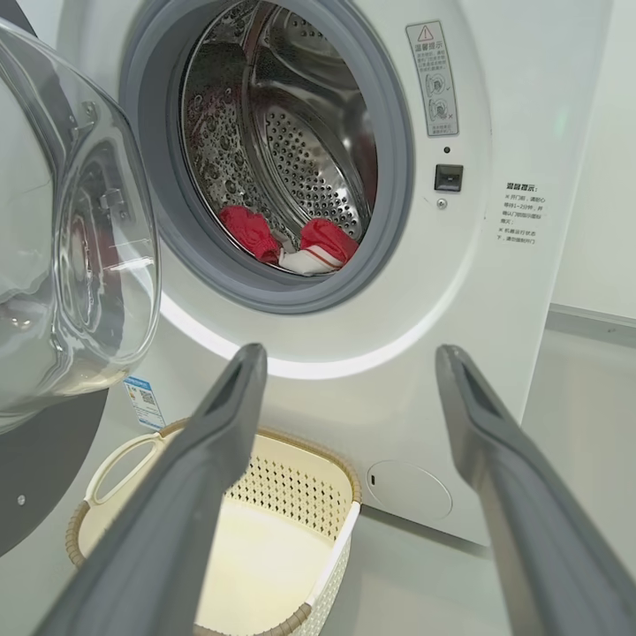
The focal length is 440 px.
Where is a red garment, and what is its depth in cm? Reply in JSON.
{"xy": [246, 223], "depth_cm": 54.8}
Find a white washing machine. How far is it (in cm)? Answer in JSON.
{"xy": [429, 91], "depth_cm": 31.4}
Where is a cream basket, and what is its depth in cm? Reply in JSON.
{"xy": [292, 502], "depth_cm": 55.2}
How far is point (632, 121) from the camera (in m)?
0.69
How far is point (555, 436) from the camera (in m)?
0.69
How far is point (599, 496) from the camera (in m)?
0.59
